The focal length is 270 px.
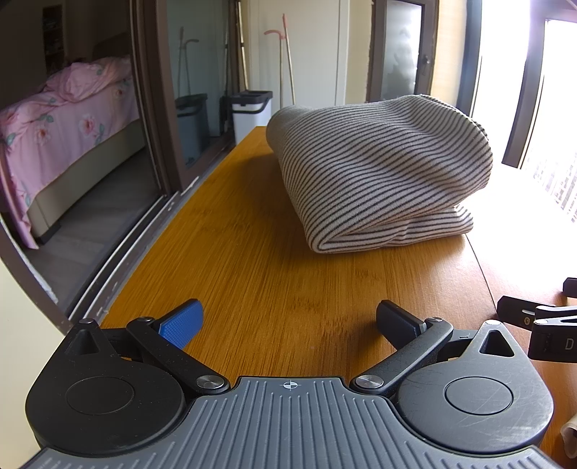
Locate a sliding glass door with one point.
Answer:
(152,108)

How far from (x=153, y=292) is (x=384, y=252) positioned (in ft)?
0.60

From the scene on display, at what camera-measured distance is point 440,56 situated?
131.5 cm

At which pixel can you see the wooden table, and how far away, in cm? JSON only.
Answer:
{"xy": [252, 260], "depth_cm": 20.6}

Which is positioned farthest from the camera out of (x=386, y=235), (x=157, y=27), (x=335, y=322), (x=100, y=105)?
(x=100, y=105)

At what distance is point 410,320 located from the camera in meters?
0.11

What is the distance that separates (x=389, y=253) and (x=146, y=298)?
19.3 centimetres

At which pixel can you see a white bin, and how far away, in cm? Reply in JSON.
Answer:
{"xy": [252, 115], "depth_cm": 134.5}

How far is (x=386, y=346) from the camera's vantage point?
0.15m

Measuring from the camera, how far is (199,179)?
4.422ft

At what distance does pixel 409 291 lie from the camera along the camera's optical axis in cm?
18.2

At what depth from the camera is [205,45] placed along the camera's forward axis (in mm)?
1393

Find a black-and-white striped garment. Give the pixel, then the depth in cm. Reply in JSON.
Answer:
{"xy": [378, 173], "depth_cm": 18.7}

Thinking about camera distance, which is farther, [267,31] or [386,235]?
[267,31]

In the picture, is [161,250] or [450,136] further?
[161,250]

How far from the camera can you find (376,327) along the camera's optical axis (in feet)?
0.53

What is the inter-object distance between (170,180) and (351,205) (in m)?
1.16

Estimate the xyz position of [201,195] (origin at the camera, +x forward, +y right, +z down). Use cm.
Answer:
(27.9, -9.6, -4.9)

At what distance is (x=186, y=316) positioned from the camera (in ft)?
0.39

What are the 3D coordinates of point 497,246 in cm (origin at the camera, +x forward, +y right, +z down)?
(21.8, 21.5, 0.5)

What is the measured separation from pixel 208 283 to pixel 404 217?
151 mm
